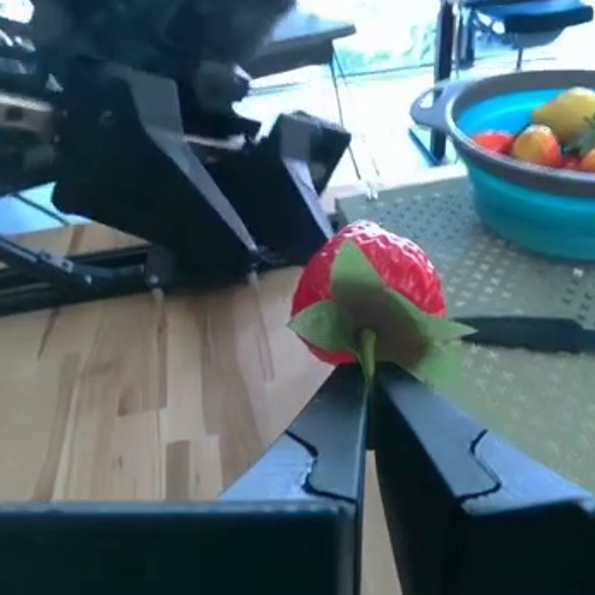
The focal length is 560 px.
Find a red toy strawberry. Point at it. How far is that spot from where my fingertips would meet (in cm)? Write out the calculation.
Where the fingertips would meet: pixel (375, 380), depth ≈ 10.9 cm
Red toy strawberry: pixel (369, 319), depth ≈ 10.8 cm
Forward = object depth - fingertip depth = 10.8 - 10.9 = -0.1 cm
Right of the fingertips ≈ -0.1 cm
Down from the fingertips ≈ -1.2 cm
Total distance = sqrt(forward^2 + right^2 + down^2) = sqrt((-0.1)^2 + (-0.1)^2 + (-1.2)^2) = 1.2 cm
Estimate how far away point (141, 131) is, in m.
0.188
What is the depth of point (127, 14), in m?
0.228
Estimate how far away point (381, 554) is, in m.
0.376
